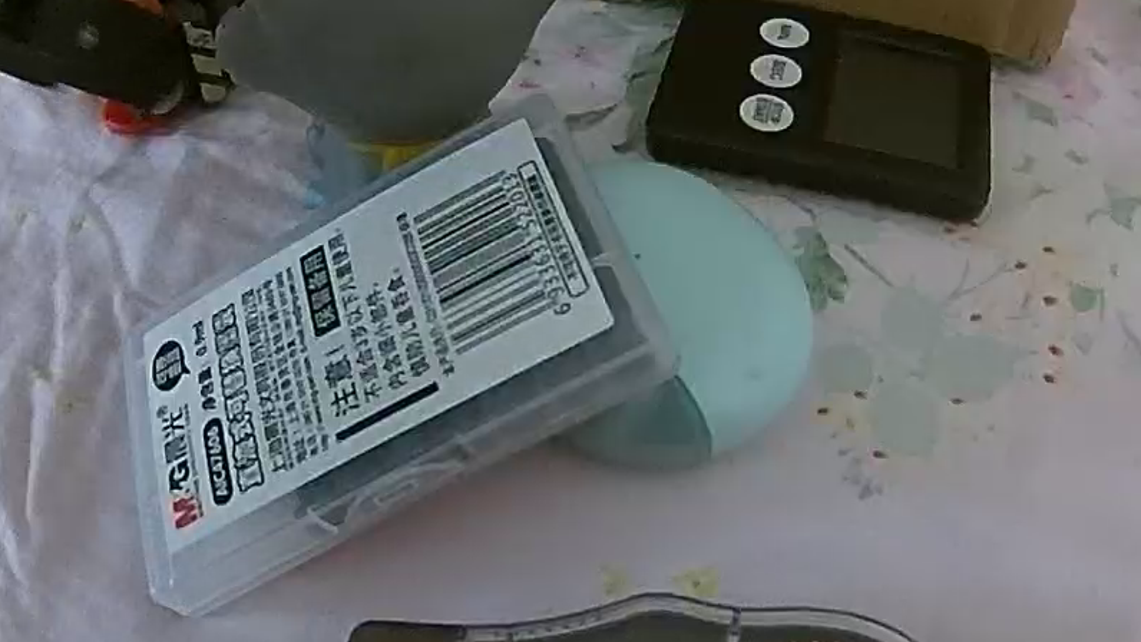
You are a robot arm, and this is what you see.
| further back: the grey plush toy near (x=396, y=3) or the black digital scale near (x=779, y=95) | The black digital scale |
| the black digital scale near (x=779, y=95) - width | 6.8 centimeters |
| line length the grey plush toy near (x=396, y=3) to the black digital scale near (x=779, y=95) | 8.7 centimeters |
